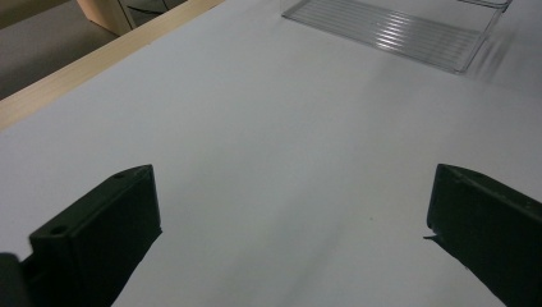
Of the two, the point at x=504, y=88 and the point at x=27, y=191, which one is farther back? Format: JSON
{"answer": "point at x=504, y=88"}
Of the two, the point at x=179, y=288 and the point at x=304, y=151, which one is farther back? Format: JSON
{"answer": "point at x=304, y=151"}
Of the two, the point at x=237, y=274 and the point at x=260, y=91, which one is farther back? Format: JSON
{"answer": "point at x=260, y=91"}
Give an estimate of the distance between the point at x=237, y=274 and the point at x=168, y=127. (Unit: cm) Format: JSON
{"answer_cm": 16.5}
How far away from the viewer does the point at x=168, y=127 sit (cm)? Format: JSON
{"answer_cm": 28.5}
